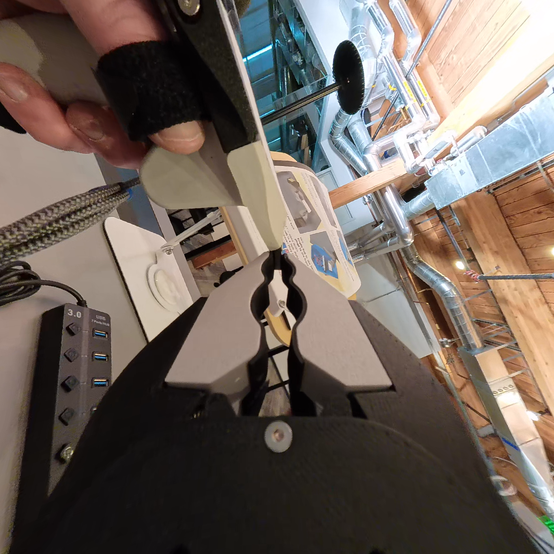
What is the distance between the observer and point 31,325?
184mm

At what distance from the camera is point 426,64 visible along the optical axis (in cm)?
269.7

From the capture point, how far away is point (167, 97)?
78mm

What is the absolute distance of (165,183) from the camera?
10.3 cm

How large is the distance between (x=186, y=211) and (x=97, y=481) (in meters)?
3.724

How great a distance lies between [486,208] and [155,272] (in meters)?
3.469

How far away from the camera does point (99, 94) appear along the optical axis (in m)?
0.098

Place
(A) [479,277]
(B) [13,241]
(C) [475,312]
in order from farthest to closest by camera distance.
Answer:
(C) [475,312], (A) [479,277], (B) [13,241]

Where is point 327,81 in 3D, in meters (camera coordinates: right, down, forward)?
(0.632, -2.426, 2.884)

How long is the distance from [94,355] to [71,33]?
0.212 metres

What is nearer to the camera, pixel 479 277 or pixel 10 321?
pixel 10 321

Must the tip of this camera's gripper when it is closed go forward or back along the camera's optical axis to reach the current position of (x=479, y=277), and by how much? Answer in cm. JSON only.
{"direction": "forward", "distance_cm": 234.7}

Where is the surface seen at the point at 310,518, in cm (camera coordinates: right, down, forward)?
(0.6, 4.1, 3.9)

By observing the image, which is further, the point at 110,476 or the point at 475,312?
the point at 475,312

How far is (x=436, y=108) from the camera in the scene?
2728 mm

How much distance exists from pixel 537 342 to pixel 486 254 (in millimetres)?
1073

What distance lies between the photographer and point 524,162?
4.719 feet

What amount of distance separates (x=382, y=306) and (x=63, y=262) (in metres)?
4.865

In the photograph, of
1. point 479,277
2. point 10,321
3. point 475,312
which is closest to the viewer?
point 10,321

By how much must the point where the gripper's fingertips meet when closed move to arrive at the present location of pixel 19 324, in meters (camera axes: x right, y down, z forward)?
(-0.197, 0.051, 0.024)

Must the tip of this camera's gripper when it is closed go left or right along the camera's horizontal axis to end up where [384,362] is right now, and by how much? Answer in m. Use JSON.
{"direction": "right", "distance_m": 0.032}

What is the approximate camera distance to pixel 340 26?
8.985ft

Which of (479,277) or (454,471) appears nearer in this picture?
(454,471)

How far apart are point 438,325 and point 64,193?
15.939 feet

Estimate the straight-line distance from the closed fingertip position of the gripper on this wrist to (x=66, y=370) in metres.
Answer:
0.182

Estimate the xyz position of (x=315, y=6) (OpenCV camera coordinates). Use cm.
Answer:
(46.5, -324.1, 278.2)

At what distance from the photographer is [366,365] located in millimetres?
69
